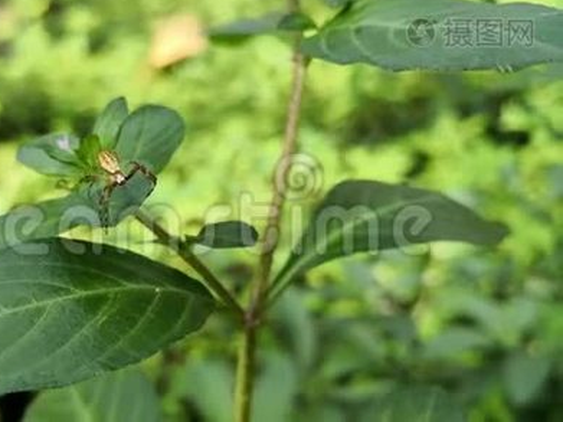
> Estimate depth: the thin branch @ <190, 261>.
Roughly 29.2 cm.
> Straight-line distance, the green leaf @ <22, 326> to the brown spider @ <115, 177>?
They're about 2.5 cm apart.
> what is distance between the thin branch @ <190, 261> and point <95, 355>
3.3 cm or so.
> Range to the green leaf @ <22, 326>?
Somewhere near 26.6 cm.
